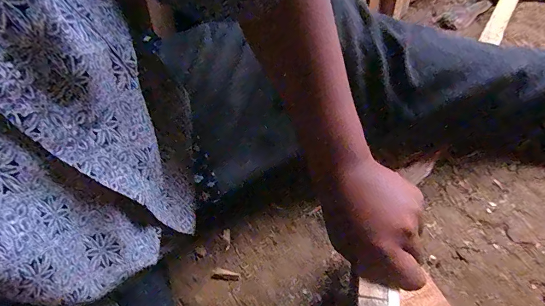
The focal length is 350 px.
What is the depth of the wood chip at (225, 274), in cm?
51.4
